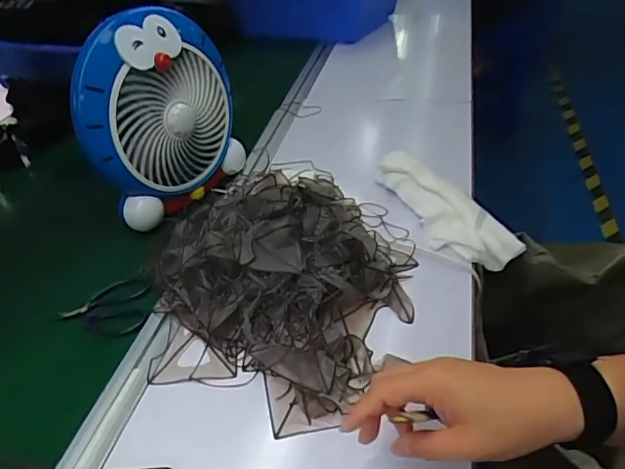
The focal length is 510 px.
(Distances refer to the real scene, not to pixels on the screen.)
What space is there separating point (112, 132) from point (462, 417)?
486 mm

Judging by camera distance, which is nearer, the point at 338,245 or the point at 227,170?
the point at 338,245

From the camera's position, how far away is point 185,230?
617mm

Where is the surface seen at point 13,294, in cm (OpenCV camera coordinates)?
(-66.3, 13.3, 109.6)

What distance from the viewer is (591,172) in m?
2.090

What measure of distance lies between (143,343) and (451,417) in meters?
0.324

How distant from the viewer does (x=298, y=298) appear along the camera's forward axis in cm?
52.2

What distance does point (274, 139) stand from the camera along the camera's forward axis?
37.60 inches

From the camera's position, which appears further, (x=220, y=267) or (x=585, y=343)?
(x=585, y=343)

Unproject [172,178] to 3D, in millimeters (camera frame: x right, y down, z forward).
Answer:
(-187, -74, 686)

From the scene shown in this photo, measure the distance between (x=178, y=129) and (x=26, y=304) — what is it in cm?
72.1

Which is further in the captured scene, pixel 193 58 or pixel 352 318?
pixel 193 58

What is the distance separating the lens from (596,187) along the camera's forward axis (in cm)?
201.6

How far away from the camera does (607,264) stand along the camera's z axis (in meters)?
0.892

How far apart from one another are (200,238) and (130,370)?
174 mm

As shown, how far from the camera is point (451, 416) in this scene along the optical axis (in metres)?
0.351

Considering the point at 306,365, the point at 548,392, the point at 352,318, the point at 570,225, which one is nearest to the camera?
the point at 548,392

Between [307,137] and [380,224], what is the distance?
387mm

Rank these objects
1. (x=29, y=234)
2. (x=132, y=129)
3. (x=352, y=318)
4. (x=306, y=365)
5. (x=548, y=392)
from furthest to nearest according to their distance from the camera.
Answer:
(x=29, y=234), (x=132, y=129), (x=352, y=318), (x=306, y=365), (x=548, y=392)

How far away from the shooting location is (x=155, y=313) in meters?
0.556

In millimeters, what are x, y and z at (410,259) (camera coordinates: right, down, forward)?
(113, 30, 603)

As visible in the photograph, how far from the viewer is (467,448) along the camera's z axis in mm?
343

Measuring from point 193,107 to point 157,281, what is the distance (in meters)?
0.241
